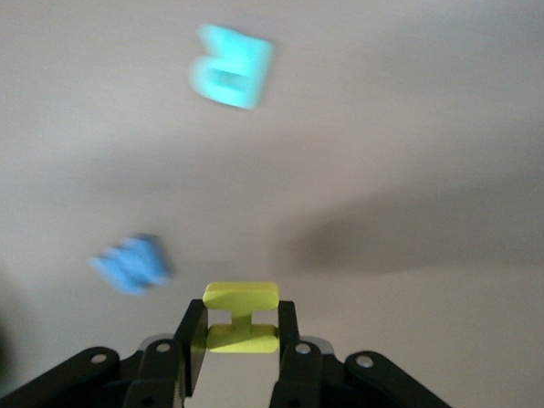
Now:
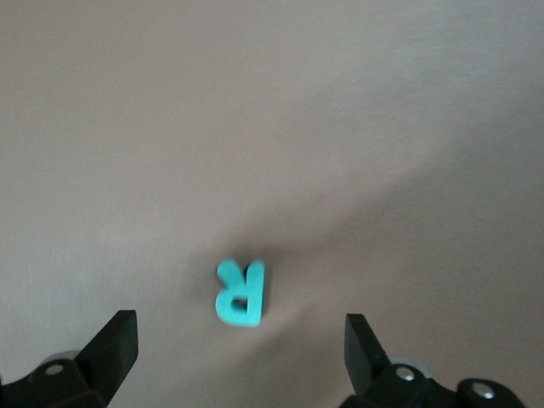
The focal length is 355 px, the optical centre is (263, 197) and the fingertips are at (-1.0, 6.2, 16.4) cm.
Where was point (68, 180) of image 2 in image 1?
out of view
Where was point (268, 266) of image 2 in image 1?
[277, 47]
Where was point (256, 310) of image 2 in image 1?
[246, 91]
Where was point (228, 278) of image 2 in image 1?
[224, 48]
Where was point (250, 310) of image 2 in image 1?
[240, 89]
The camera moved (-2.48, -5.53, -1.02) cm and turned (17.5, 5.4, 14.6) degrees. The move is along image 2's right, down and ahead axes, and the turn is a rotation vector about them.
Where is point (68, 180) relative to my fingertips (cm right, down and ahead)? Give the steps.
Match in image 1: out of view, so can't triangulate
Estimated depth ~ 20.1 cm
Right of the camera ~ -11.2 cm
Down from the camera ~ -1.0 cm
Offset = (right, down, depth) - fingertips = (-11.2, -1.0, 20.1) - (-1.0, 6.2, 16.4) = (-10.2, -7.2, 3.7) cm
Between the fingers? no
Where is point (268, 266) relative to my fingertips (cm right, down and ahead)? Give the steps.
Match in image 1: (277, 47)
Lens distortion: small
Without the rotation = (277, 47) rotated by (-17.5, -5.4, -14.6) degrees = (221, 167)
Shift in y = 167 - 266 = -99 px
Pixels from centre = 167 - 197 = -30 px
Depth = (focal length * move down - pixels from centre * move ahead) / shift = (355 * (-5.53) - (-30) * (-1.02)) / (-99) = (-1963.15 - 30.6) / (-99) = -1993.75 / (-99) = 20.1 cm
Right of the camera = (x - centre x) * depth / focal length = (268 - 263) * 20.1 / 355 = 0.3 cm
Down from the camera = (y - centre y) * depth / focal length = (266 - 197) * 20.1 / 355 = 3.9 cm
Offset = (right, down, depth) - fingertips = (0.3, 3.9, 20.1) - (-1.0, 6.2, 16.4) = (1.3, -2.3, 3.7) cm
Between the fingers? no
